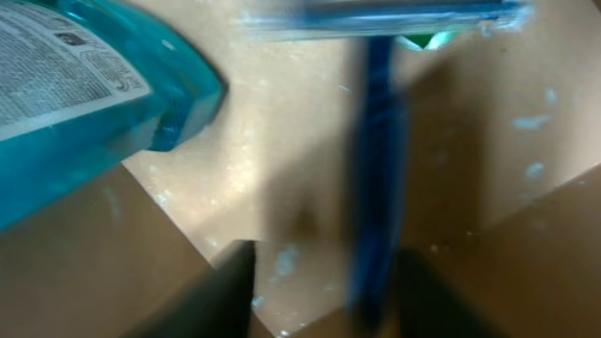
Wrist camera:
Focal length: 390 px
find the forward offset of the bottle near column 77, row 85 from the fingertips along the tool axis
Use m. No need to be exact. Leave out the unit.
0.02
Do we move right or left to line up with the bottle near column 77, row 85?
left
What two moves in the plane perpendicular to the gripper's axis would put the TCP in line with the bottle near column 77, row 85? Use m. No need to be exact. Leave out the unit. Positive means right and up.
[-0.06, 0.04]
